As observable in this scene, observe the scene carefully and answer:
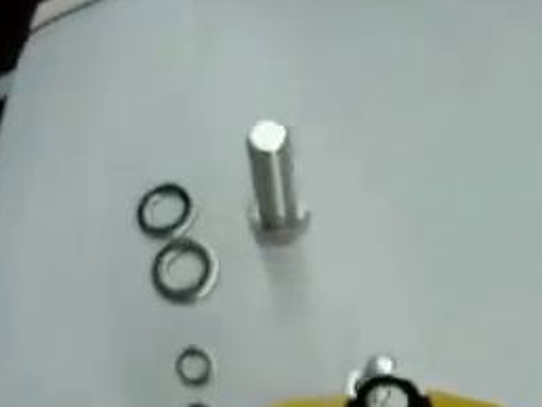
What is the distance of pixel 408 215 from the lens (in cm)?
23.5

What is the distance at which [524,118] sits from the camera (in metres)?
0.27

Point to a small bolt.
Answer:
[381, 370]

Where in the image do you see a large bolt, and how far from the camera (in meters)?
(269,179), 0.197 meters

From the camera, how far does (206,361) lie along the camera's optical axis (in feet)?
0.66

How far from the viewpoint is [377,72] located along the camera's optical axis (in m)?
0.30

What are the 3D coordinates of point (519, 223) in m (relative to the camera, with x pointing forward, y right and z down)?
(0.224, 0.140, 0.012)

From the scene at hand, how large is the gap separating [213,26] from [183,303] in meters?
0.24

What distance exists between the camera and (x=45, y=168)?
28.0 cm

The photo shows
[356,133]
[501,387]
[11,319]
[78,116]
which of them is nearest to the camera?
[501,387]

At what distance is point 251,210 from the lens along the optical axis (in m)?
0.25

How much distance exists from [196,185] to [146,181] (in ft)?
0.11

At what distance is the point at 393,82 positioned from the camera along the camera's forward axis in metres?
0.29

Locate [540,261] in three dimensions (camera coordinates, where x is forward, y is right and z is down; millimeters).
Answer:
(210, 146, 33)

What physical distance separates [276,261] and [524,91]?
0.727ft

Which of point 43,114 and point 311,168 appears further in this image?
point 43,114

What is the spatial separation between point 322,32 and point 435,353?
254 mm

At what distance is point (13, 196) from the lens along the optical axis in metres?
0.27

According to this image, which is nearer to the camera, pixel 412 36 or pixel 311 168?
pixel 311 168
